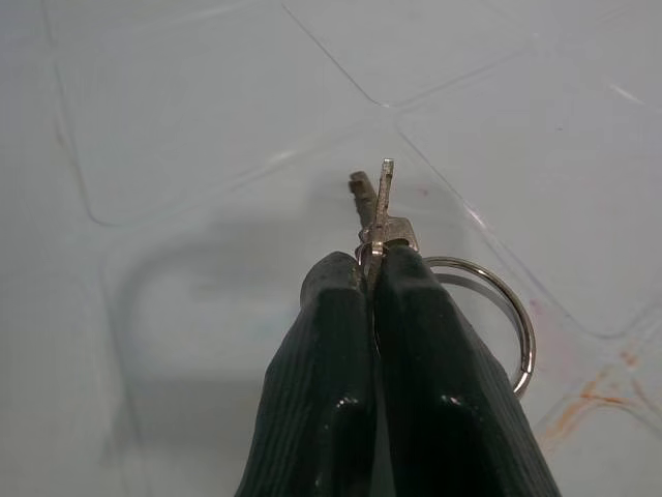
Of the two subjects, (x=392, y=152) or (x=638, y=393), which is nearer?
(x=638, y=393)

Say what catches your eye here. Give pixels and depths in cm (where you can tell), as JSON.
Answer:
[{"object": "key ring", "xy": [507, 316]}, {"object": "keys", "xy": [379, 207], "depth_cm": 13.1}]

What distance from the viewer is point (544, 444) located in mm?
95

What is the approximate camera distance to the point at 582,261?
0.411 feet

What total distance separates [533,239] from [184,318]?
0.341 feet

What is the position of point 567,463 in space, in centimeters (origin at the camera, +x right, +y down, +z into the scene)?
(5.3, 4.9, 9.3)

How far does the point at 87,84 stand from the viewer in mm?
168

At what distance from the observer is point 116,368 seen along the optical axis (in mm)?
103

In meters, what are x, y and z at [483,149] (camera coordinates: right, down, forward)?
(0.057, -0.034, 0.153)

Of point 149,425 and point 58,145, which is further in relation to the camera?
point 58,145

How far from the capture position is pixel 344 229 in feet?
0.422

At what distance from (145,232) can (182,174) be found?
0.025 metres

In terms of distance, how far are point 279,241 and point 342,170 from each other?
36 millimetres

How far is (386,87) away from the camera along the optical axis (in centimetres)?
17.4

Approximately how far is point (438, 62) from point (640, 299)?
0.413ft

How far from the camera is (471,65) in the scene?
0.618 ft

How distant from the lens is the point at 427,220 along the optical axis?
0.131 m

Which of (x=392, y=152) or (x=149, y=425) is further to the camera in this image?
(x=392, y=152)
